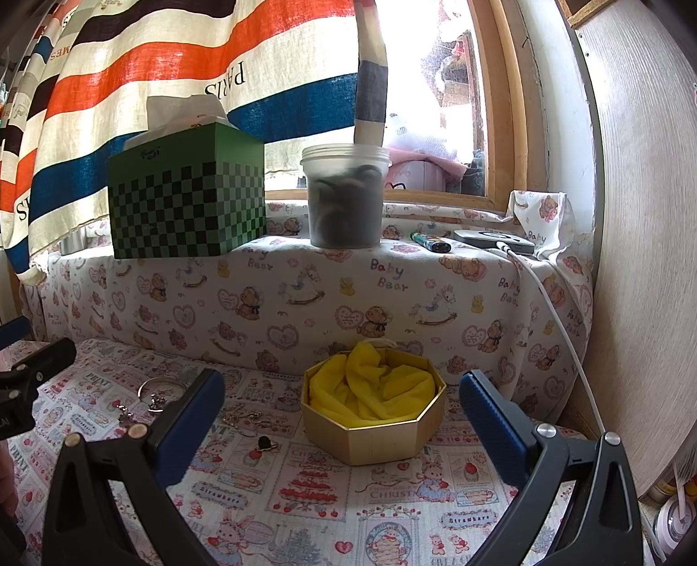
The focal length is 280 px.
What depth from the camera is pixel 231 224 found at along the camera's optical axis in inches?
10.27

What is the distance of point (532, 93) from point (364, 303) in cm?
40.4

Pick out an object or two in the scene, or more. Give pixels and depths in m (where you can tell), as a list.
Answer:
- wooden panel (652, 256)
- lighter (429, 242): 0.271 m
- bangle (157, 387)

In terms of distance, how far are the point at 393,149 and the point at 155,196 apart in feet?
1.146

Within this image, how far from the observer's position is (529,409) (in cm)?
28.3

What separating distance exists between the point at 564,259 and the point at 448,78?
0.357 m

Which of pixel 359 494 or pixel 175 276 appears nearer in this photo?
pixel 359 494

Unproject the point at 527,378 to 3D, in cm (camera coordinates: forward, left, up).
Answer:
(27.3, -22.0, -11.5)

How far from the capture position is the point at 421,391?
0.720 feet

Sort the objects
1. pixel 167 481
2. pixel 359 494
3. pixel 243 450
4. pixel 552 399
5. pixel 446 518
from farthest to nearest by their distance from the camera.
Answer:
pixel 552 399 > pixel 243 450 > pixel 359 494 > pixel 446 518 > pixel 167 481

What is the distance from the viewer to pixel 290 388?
0.272 m

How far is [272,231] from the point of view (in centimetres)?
36.4

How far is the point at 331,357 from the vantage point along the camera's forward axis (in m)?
0.262

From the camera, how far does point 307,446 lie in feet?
0.642

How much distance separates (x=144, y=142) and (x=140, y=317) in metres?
0.227

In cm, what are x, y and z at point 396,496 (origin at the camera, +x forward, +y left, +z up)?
(14.4, -3.3, -14.3)

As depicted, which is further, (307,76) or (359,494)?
(307,76)

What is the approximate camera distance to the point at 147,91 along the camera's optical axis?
23.3cm
